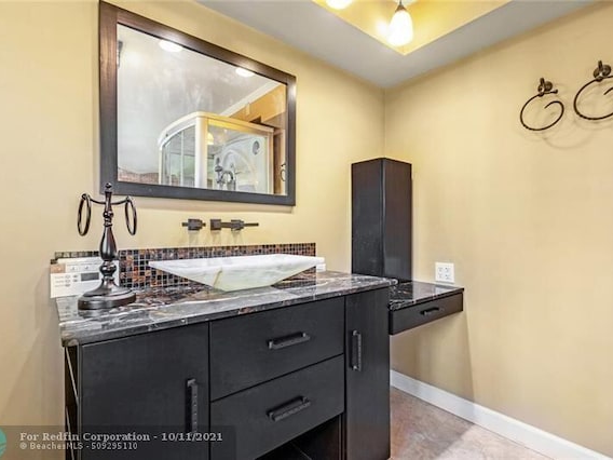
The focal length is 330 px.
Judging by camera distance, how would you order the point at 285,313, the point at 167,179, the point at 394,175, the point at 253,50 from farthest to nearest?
the point at 394,175, the point at 253,50, the point at 167,179, the point at 285,313

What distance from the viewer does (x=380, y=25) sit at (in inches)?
72.9

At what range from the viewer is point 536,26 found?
1.69 m

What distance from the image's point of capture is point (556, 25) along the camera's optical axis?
1634 millimetres

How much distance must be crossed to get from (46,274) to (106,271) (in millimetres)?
331

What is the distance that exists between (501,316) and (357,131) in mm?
1497

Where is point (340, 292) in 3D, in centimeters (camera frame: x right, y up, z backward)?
(14, -25, -132)

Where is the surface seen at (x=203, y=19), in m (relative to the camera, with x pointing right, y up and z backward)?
(-0.50, 1.01, -1.60)

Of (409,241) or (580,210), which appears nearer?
(580,210)

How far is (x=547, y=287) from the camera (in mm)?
1661

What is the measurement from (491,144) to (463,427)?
5.49 ft

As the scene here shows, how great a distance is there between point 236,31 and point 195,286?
51.5 inches

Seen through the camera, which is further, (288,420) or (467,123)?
(467,123)

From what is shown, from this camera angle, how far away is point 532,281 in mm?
1716

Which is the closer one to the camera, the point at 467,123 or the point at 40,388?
the point at 40,388

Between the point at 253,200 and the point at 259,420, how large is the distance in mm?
1038

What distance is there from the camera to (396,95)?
2.43 metres

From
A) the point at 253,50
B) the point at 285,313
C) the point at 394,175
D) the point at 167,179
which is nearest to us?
the point at 285,313

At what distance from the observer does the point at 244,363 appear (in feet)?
3.44

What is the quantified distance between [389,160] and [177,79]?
4.25 feet

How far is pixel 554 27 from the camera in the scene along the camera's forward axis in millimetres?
1642

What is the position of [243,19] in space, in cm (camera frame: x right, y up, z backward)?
(-32, 108, -170)

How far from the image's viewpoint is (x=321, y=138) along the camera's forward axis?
82.4 inches
